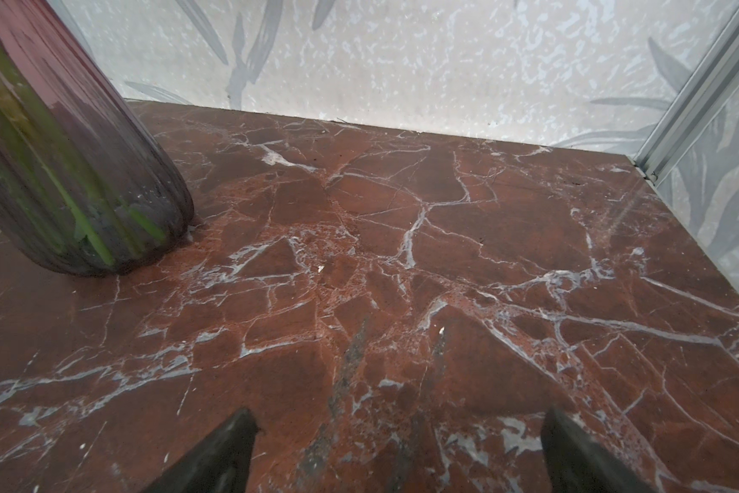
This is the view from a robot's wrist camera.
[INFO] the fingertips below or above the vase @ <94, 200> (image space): below
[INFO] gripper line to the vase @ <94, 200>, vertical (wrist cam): up 3.7 centimeters
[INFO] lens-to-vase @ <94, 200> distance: 18.0 centimeters
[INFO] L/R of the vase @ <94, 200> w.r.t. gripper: left
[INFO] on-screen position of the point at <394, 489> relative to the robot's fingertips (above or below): below
